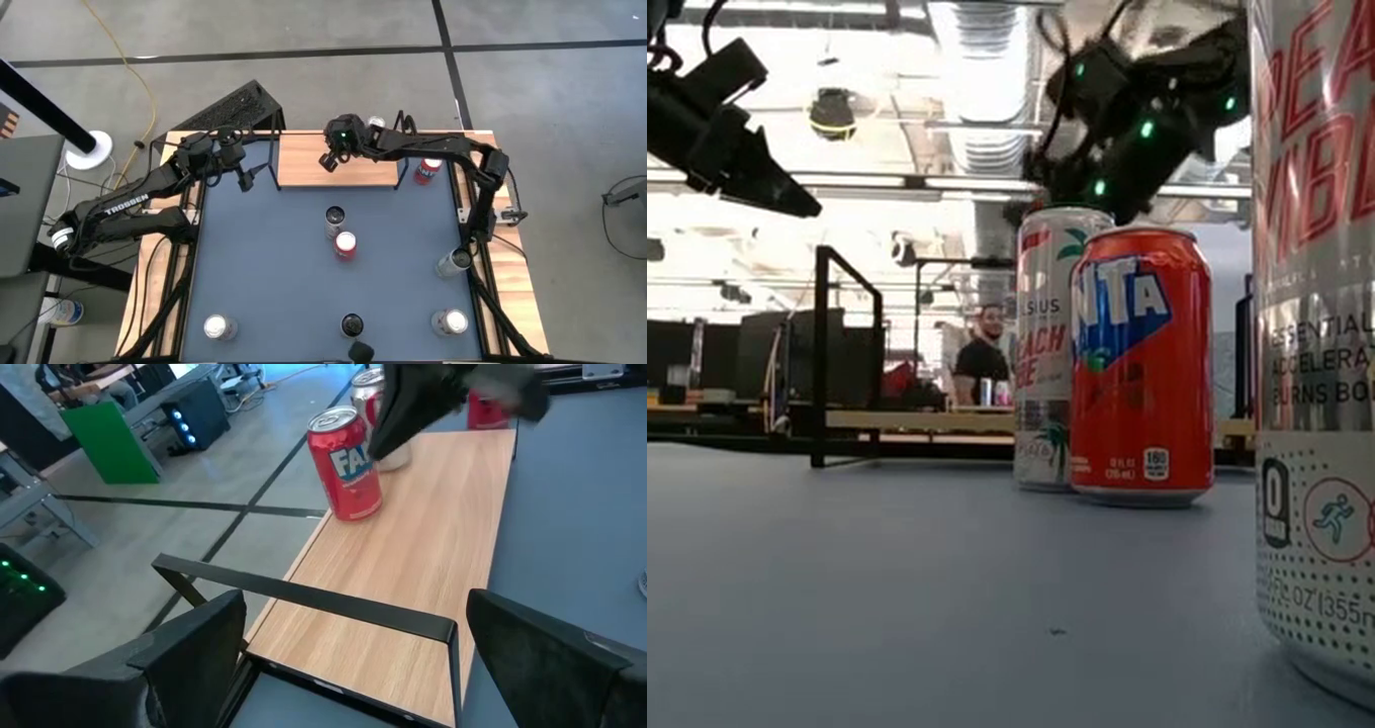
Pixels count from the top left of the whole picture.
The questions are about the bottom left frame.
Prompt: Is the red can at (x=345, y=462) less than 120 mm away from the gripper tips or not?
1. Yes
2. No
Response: 2

